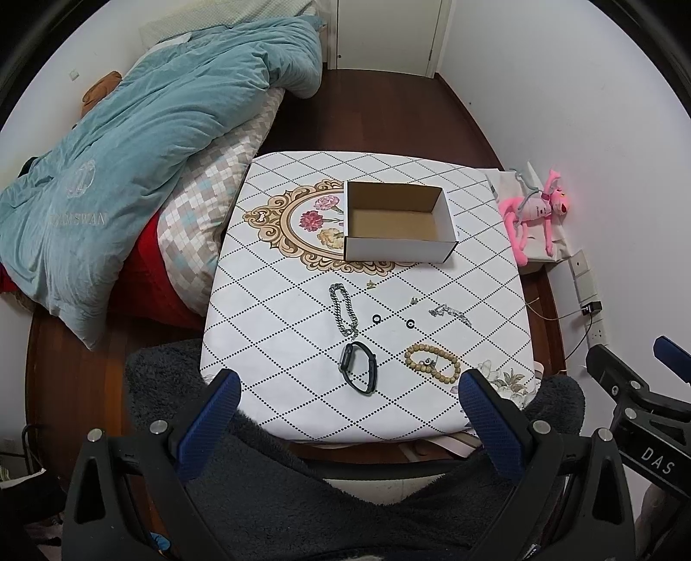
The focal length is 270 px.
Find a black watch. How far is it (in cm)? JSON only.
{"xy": [346, 355], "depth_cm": 37.2}
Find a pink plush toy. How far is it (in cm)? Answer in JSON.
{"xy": [553, 199], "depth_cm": 71.1}
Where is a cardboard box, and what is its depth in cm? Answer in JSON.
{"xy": [404, 222], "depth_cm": 47.9}
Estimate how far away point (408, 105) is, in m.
1.438
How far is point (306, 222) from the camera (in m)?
0.473
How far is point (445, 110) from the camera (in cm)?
146.0
